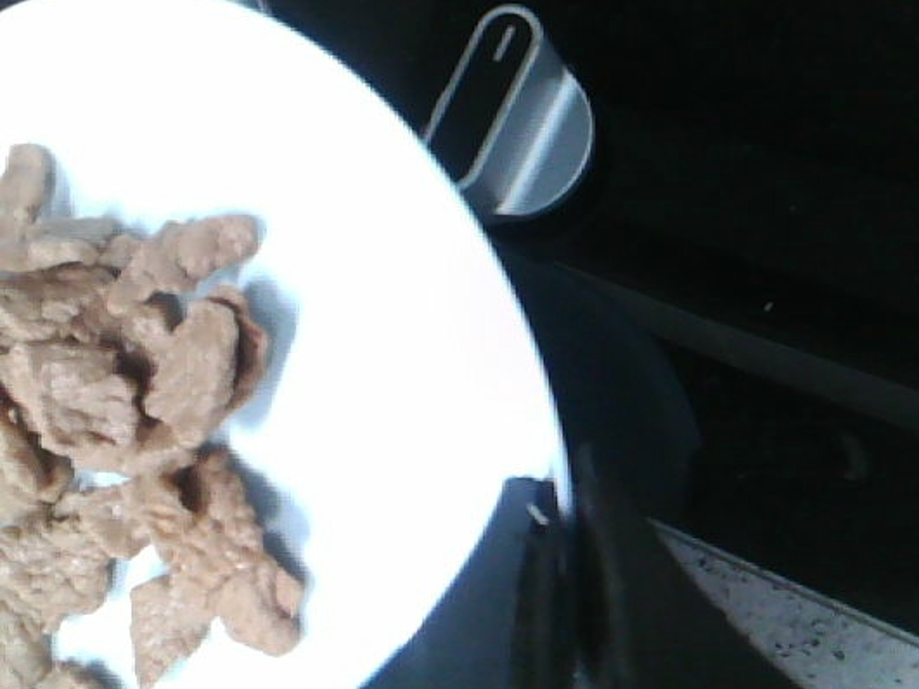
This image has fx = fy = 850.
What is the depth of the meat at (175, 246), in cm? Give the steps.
Physical size ~ 1.2 cm
Edge pixels: (168, 223), (189, 289)
Apparent size = sqrt((189 - 168)**2 + (289 - 223)**2) = 69 px
Depth = focal length * physical size / apparent size = 850 * 1.2 / 69 = 14.8 cm
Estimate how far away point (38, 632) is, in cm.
15.9
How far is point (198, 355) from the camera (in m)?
0.146
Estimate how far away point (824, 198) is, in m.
0.202
